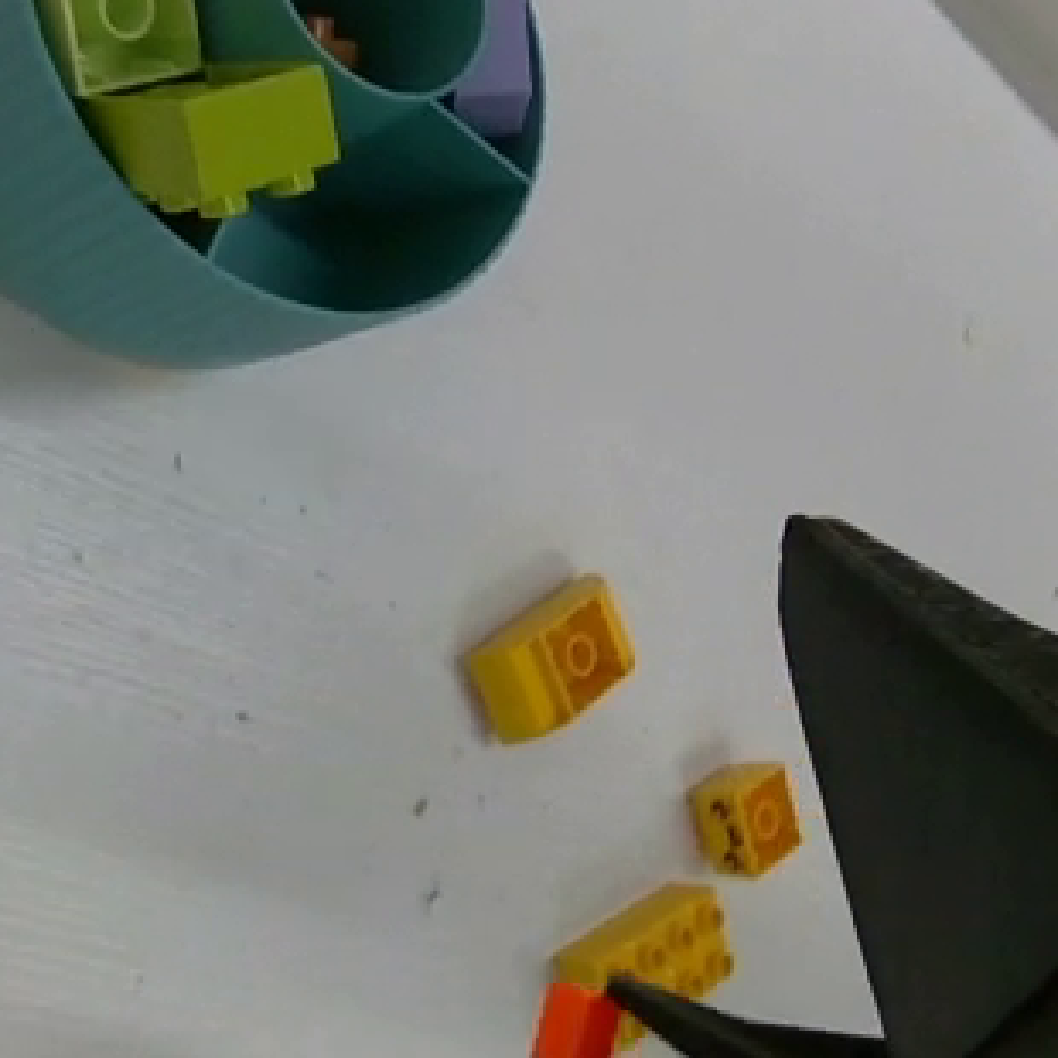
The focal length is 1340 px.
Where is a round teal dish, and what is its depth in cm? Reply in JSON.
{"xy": [421, 203], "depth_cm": 36.2}
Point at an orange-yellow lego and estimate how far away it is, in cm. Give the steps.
Position in the image: (564, 653)
Endpoints: (523, 616), (582, 708)
Span in pixels = sqrt((582 - 523)^2 + (708 - 616)^2) = 109 px
Actual span: about 3.7 cm
Distance from the camera = focal length * actual span / span in pixels = 1340 * 3.7 / 109 = 45.5 cm
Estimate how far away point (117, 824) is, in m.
0.34
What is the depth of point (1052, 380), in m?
0.75
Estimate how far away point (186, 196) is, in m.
0.25
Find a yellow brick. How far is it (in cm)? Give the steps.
Position in the image: (745, 807)
Endpoints: (732, 765), (760, 875)
Span in pixels = sqrt((760 - 732)^2 + (875 - 765)^2) = 114 px
Actual span: about 3.9 cm
Distance from the camera = focal length * actual span / span in pixels = 1340 * 3.9 / 114 = 45.8 cm
